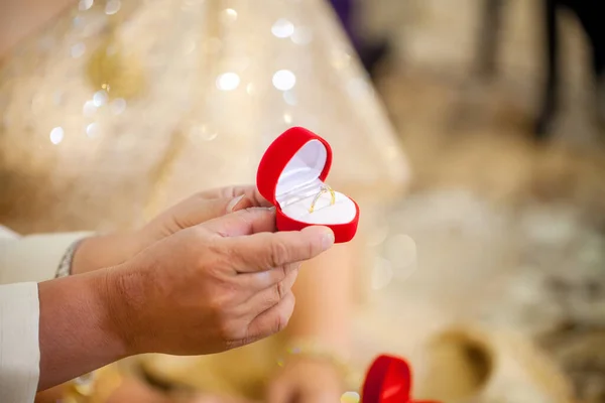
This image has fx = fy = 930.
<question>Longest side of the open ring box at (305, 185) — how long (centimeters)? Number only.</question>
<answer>7.1</answer>
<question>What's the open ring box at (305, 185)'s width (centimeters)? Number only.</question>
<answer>4.1</answer>
